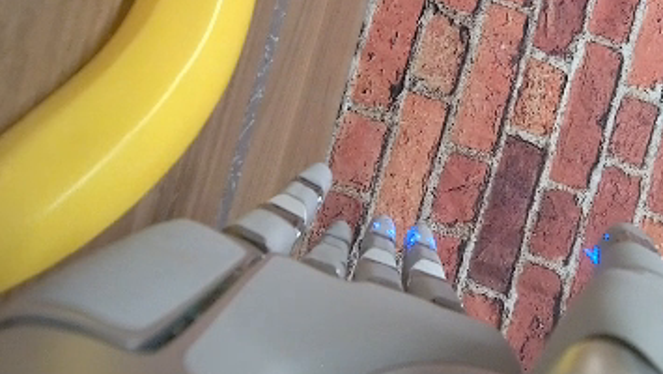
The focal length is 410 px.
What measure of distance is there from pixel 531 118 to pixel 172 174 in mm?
434

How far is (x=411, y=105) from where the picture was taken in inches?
20.39

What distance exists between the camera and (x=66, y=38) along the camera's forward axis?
14.4cm

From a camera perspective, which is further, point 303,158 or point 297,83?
point 303,158

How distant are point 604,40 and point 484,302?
13.95 inches

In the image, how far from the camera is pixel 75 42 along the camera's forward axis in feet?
0.483

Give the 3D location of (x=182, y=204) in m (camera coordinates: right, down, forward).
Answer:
(-0.073, 0.008, 0.235)

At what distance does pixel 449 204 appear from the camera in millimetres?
505

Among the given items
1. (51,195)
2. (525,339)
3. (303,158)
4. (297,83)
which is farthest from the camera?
(525,339)

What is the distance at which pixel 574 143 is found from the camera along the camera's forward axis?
483 millimetres

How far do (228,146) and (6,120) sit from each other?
5.40 inches

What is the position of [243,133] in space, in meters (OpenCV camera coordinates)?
(-0.052, -0.032, 0.283)

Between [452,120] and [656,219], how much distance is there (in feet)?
0.970

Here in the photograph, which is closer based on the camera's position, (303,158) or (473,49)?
(303,158)

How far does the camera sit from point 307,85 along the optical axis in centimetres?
38.3

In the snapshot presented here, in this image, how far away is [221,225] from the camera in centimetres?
29.3

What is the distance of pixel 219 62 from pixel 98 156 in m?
0.050

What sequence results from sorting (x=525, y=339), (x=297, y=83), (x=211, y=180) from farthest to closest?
1. (x=525, y=339)
2. (x=297, y=83)
3. (x=211, y=180)

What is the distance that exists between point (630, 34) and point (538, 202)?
24.4cm

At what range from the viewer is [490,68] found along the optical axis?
0.502 meters

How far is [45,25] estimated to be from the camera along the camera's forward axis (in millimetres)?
137

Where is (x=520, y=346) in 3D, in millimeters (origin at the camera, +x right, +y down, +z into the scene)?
(238, 187, 487)
